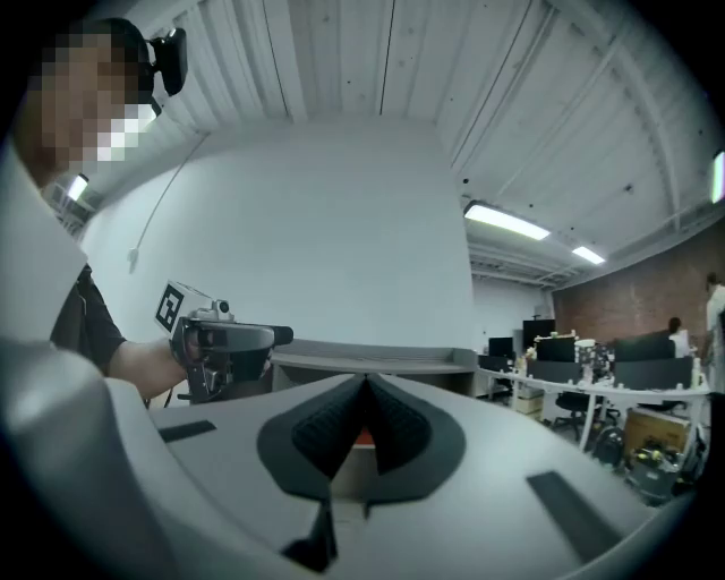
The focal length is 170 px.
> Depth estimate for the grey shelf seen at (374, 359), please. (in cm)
56.1 cm from the camera.
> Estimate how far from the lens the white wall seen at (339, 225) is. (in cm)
Depth: 68.8 cm.
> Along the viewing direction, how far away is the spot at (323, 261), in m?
0.650 m.
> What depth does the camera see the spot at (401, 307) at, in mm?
The depth is 618 mm.
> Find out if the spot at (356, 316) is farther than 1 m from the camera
no
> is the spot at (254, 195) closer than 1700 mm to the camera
yes
